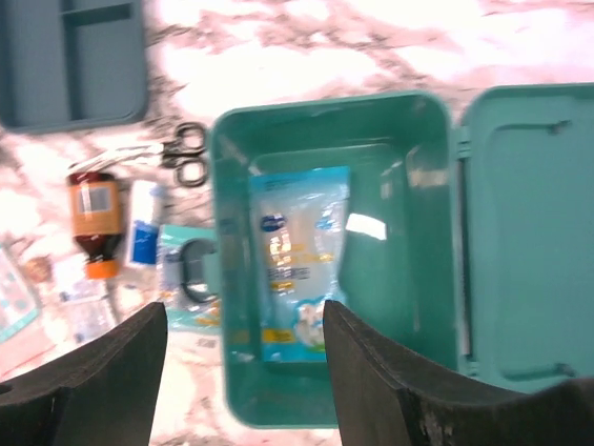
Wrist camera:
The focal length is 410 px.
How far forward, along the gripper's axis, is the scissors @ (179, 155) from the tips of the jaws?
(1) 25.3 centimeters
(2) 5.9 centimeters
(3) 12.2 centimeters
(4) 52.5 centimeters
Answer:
1
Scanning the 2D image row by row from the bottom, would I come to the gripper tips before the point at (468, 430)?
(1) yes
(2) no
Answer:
2
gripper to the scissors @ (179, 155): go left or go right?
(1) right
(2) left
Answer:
2
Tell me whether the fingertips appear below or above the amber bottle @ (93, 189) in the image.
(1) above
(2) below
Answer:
2
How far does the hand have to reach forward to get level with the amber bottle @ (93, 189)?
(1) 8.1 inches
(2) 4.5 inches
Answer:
1
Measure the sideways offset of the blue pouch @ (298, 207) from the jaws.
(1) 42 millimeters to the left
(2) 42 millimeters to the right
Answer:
2
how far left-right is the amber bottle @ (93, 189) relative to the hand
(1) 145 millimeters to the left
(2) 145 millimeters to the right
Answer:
1
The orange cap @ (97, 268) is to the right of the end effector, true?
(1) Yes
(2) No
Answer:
2
